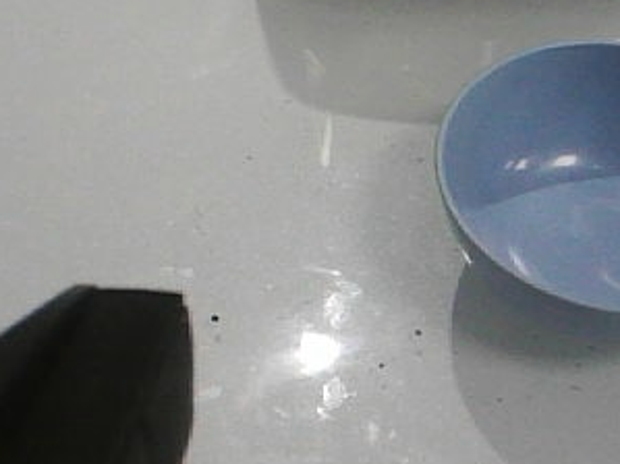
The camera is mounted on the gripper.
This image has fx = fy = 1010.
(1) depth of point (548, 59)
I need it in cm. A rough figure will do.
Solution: 41 cm
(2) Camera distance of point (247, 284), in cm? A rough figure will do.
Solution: 41 cm
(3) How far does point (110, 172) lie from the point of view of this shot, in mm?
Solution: 453 mm
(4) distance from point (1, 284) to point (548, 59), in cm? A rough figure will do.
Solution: 24 cm
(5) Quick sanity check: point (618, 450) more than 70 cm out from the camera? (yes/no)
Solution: No
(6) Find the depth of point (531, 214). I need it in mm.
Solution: 417 mm
